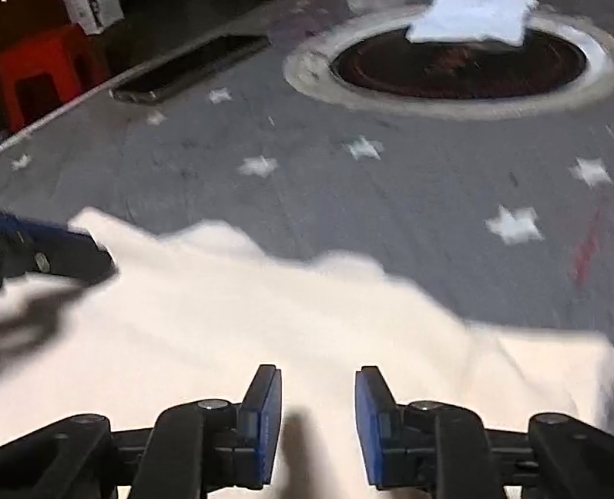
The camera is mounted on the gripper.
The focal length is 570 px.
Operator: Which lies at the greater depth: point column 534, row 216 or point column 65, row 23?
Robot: point column 65, row 23
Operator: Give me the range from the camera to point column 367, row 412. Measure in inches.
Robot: 4.3
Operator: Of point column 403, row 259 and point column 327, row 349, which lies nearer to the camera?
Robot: point column 327, row 349
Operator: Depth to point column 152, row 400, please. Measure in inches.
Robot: 8.0
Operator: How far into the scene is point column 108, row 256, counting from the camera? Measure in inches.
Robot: 10.3
